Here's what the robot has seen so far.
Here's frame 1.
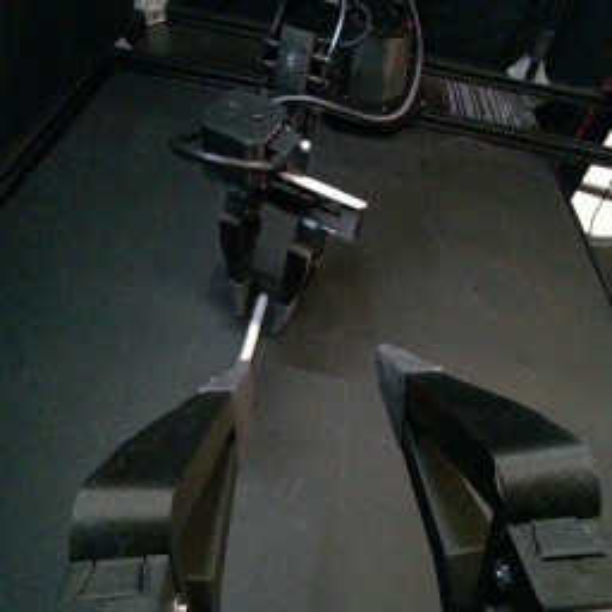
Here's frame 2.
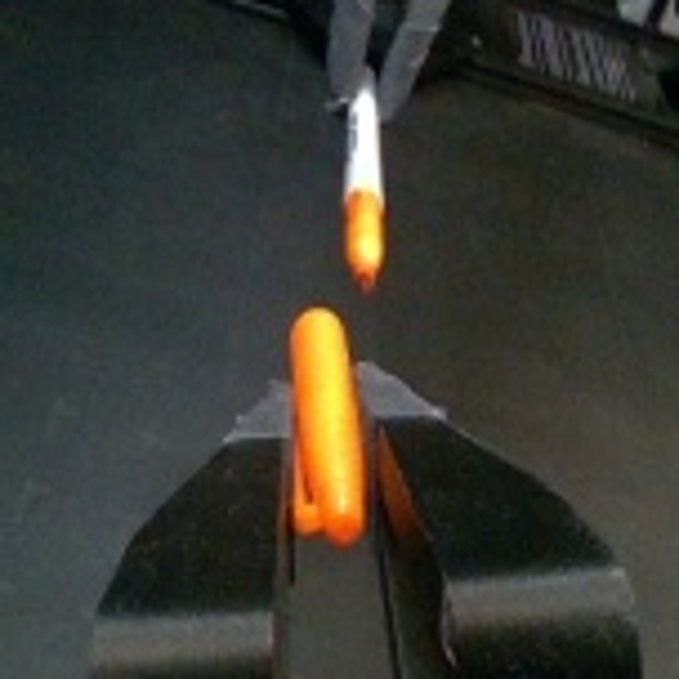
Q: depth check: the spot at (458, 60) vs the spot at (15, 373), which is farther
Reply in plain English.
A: That would be the spot at (458, 60).
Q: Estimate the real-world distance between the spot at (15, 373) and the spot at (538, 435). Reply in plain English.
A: About 32.1 cm.
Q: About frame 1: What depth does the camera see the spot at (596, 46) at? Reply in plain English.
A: The camera is 68.7 cm from the spot at (596, 46).
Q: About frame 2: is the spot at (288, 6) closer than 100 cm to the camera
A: yes
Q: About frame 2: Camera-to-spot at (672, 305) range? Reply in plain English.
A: The camera is 56.6 cm from the spot at (672, 305).
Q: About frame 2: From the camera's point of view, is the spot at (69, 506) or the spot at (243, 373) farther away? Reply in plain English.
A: The spot at (243, 373) lies farther out.
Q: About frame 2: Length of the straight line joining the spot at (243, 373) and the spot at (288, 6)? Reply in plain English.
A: My estimate is 35.2 cm.
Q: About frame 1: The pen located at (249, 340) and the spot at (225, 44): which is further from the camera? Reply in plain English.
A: The spot at (225, 44) is the farther one.
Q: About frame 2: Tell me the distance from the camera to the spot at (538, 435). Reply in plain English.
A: Somewhere near 45.9 cm.
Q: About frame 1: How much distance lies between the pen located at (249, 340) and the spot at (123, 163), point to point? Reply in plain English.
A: Close to 28.7 cm.
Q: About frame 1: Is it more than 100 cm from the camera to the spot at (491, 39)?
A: no
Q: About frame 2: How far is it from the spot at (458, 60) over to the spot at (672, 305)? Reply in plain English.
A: That's roughly 25.8 cm.
